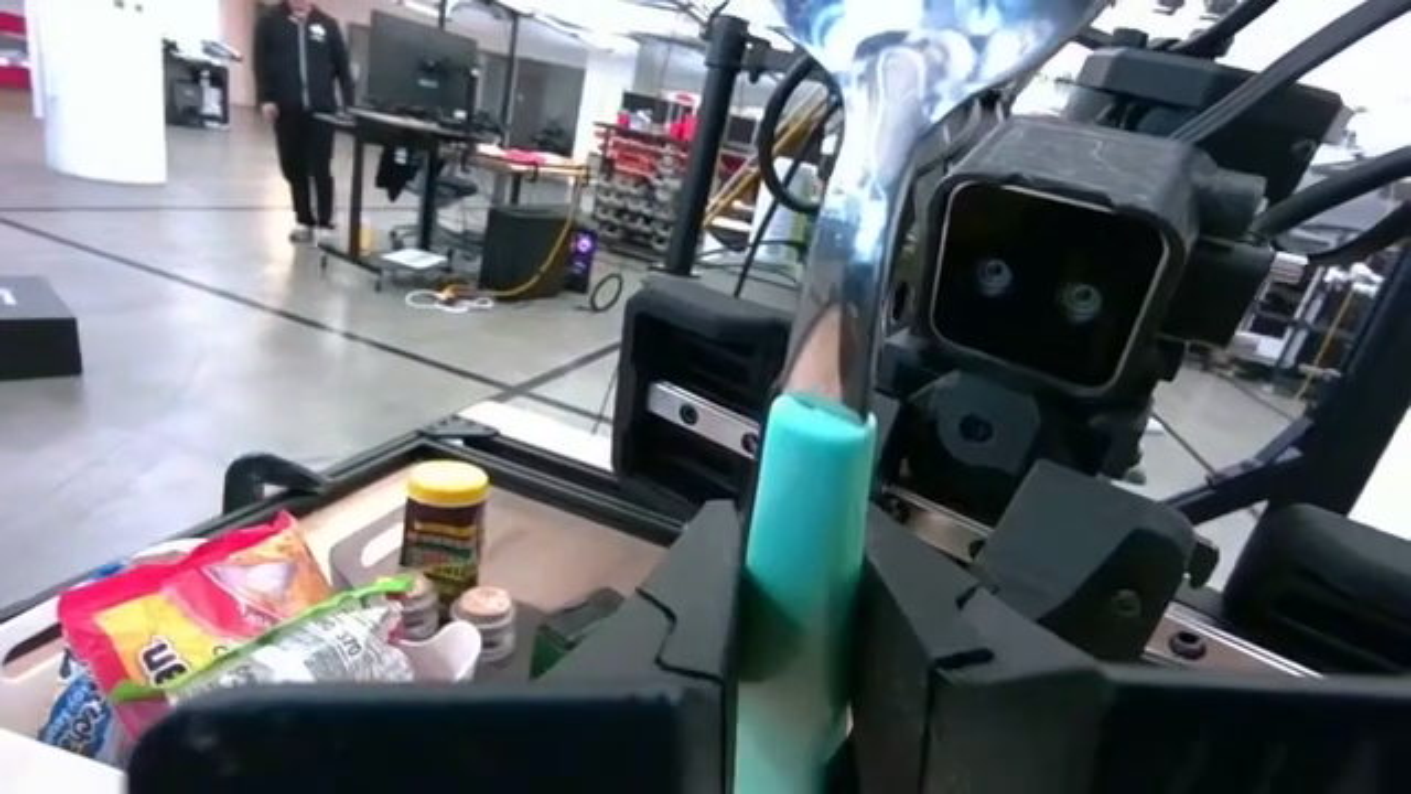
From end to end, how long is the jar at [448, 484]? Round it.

About 0.08 m.

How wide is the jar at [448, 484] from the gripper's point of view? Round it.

About 0.05 m.

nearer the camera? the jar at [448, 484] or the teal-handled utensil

The teal-handled utensil.

